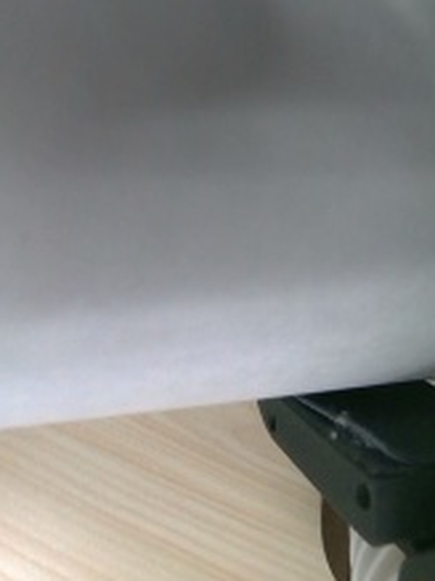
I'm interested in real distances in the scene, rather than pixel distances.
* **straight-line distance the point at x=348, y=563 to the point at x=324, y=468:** 18.3cm
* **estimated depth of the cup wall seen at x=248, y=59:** 4.4cm
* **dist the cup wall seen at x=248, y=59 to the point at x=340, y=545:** 22.7cm
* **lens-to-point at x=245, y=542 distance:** 26.2cm
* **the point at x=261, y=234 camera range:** 4.9cm
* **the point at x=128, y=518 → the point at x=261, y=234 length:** 24.8cm
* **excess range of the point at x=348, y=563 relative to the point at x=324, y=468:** 16.0cm
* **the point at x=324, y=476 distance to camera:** 7.4cm
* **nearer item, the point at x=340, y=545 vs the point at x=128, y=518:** the point at x=340, y=545
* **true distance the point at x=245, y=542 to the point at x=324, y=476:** 20.4cm
